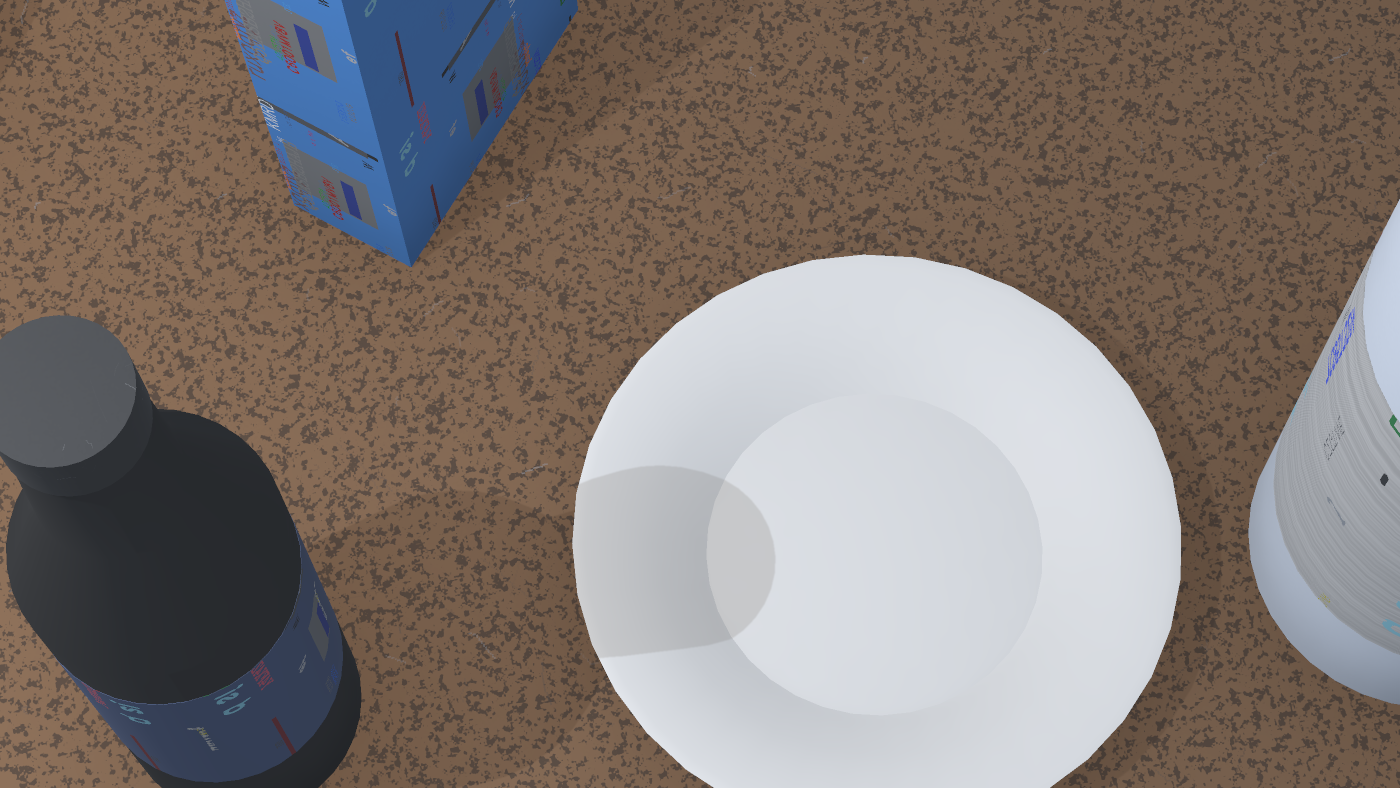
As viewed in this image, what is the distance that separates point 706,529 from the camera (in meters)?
0.792

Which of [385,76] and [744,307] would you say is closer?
[385,76]

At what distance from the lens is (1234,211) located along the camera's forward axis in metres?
0.825

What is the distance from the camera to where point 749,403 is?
0.800 metres

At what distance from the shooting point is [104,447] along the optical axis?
0.561 meters

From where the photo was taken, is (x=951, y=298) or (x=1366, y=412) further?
(x=951, y=298)

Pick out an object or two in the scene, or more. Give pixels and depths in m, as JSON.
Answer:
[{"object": "bottle", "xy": [167, 572], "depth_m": 0.618}]

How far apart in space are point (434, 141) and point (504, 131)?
5.2 cm

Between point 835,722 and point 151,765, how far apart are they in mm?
170

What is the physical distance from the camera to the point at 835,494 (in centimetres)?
79.5

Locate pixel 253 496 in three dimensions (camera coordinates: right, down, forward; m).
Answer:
(-0.094, 0.021, 0.641)

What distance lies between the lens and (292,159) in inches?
31.26

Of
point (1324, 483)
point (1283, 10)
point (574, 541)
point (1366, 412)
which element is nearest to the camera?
point (1366, 412)

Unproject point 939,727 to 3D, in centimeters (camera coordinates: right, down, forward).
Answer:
(6.0, 8.4, 77.0)

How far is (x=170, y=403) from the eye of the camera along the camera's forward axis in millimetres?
810

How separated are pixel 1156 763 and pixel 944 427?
0.103 meters

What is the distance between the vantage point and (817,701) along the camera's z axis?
776 mm

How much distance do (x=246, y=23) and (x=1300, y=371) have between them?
11.48 inches
